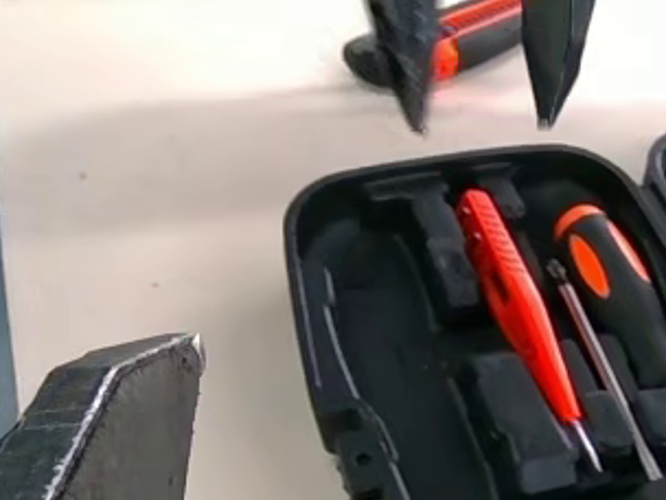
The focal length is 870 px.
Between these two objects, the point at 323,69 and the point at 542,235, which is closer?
the point at 542,235

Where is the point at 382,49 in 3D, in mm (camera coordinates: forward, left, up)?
(289, -17, 65)

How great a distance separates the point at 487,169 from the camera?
1.072 ft

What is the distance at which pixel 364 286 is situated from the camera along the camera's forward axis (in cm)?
30.6

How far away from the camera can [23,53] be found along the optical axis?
40.5 centimetres

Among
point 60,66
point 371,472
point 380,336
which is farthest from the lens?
point 60,66

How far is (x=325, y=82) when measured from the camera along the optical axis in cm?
39.5

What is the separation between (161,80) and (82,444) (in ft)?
1.120

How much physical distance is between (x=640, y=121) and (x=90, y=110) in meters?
0.236

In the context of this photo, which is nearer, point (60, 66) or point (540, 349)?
point (540, 349)

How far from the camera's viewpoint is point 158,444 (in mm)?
86

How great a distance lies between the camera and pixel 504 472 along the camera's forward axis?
25.3 cm

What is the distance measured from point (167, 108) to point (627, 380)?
220 millimetres

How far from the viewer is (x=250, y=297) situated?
304 millimetres

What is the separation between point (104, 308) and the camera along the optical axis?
30.0cm

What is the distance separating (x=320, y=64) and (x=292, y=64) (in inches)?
0.50

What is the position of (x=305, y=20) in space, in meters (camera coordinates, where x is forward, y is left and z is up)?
(0.428, 0.012, 0.108)

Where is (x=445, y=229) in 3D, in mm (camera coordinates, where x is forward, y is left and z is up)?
(311, -41, 7)

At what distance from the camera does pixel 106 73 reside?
396 mm

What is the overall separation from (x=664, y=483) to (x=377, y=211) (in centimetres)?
13.7

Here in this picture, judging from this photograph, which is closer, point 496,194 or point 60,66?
point 496,194

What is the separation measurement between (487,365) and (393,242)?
68 millimetres

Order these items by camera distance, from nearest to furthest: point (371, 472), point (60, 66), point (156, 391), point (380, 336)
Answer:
point (156, 391), point (371, 472), point (380, 336), point (60, 66)
